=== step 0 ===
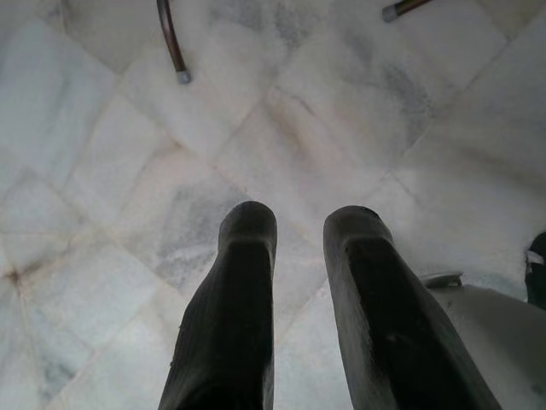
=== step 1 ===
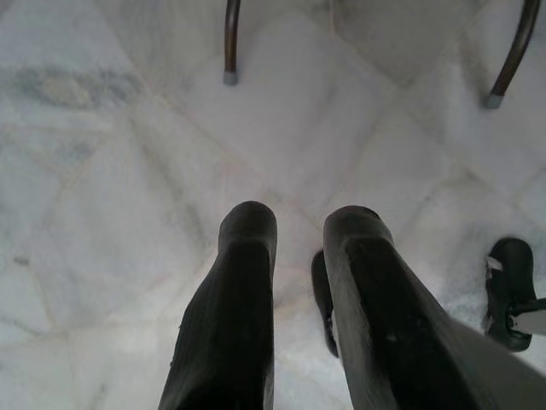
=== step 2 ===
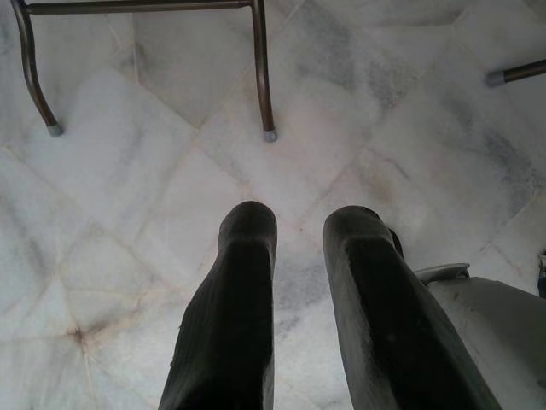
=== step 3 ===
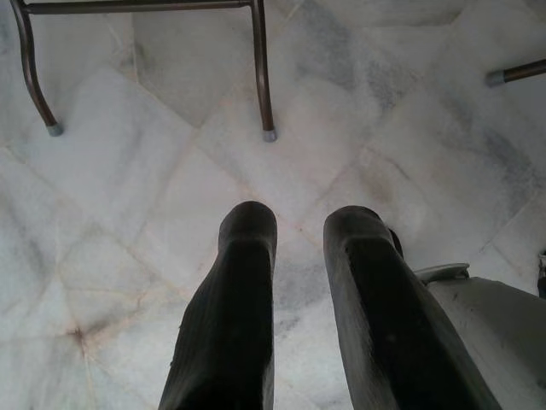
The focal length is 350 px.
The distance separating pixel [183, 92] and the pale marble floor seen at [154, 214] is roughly 24.4 cm.
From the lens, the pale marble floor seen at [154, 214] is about 67.9 cm away.
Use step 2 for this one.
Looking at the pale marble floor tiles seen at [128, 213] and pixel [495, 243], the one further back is the pale marble floor tiles seen at [128, 213].
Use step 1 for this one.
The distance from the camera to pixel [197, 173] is 62.6 cm.
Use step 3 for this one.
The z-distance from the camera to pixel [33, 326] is 72.6 cm.
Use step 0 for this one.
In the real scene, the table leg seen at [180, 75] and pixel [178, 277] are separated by 39.0 cm, point to point.
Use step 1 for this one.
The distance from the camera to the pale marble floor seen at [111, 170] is 64.2 cm.
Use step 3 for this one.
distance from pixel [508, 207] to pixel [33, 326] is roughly 95.2 cm
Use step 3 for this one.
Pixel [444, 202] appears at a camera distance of 60.4 cm.
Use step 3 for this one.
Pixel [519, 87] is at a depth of 58.9 cm.
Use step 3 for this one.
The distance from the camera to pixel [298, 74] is 64.1 cm.
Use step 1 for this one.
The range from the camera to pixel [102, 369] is 65.1 cm.
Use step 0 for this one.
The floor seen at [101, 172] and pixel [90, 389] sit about 45.8 cm from each other.
